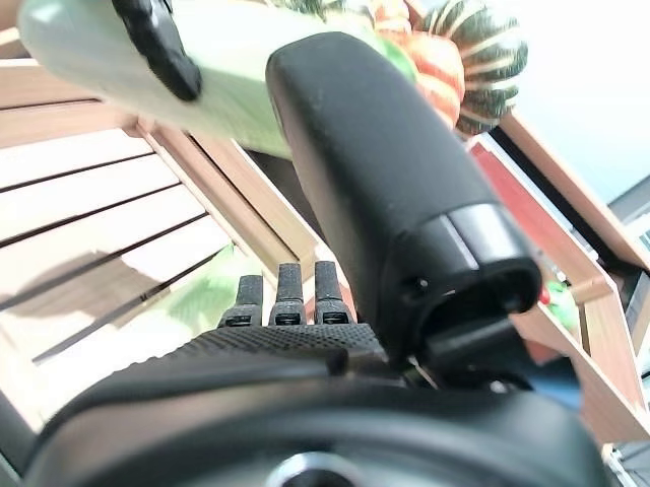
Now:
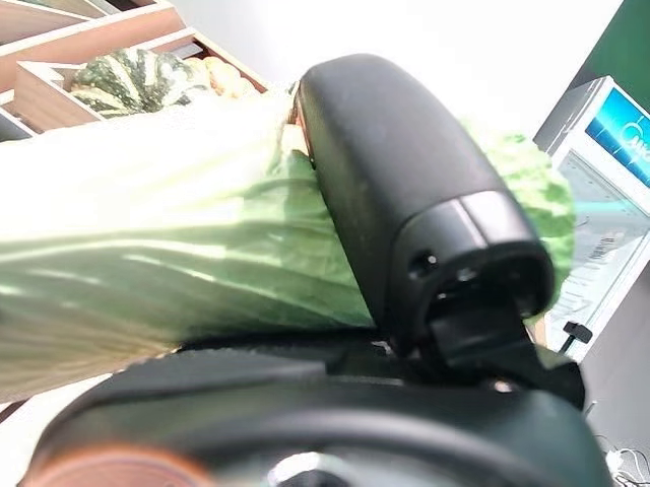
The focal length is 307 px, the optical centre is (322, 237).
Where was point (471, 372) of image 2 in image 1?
on the gripper
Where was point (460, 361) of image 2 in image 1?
on the gripper
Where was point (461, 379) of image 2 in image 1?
on the gripper
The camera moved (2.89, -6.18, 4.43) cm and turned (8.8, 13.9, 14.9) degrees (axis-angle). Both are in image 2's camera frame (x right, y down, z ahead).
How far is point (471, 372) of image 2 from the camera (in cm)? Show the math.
Same point in image 1: it moves with the camera, so can't triangulate
Depth ≈ 5.2 cm
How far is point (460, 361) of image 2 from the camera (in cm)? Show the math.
Same point in image 1: it moves with the camera, so can't triangulate
Depth ≈ 5.2 cm
